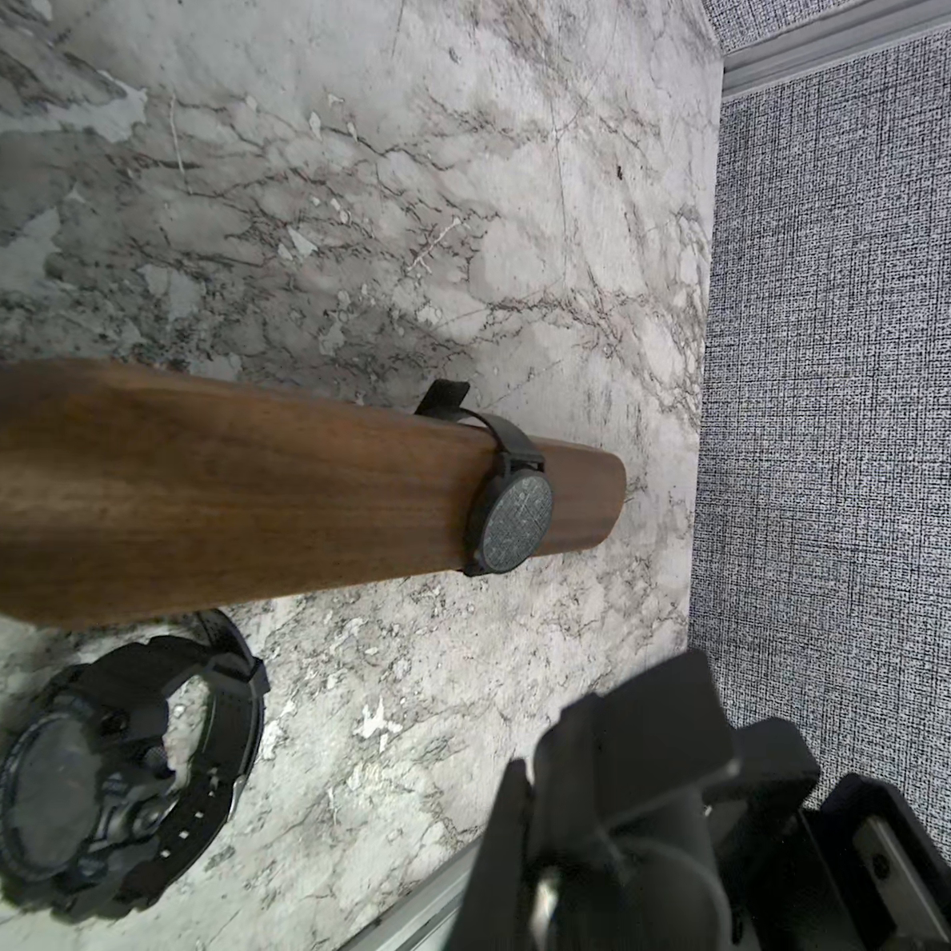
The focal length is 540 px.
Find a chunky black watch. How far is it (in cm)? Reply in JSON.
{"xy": [96, 833], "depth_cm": 13.2}
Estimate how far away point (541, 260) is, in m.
0.352
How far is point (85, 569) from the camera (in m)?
0.099
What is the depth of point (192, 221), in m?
0.182
